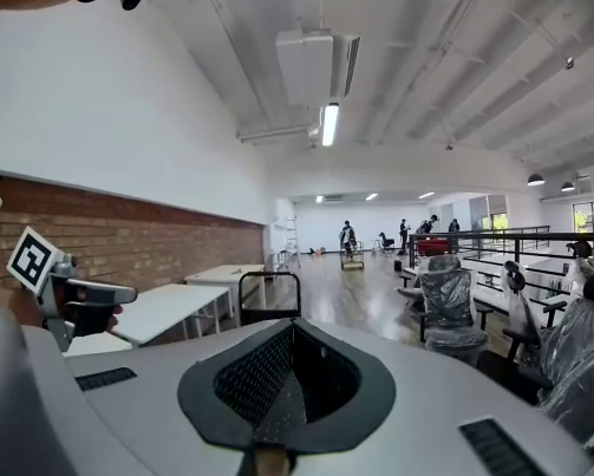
Along the camera's viewing axis, pixel (441, 325) is 1.33 metres out.
From where the picture was taken, pixel (183, 255) is about 1.55 metres away.
Pixel (208, 318) is at a depth of 1.26 metres.
The distance from the camera to pixel (187, 225) is 1.62 metres.
Seen from the camera, pixel (234, 291) lies at a depth of 1.48 metres.
The scene depth at pixel (343, 313) is 2.35 metres.
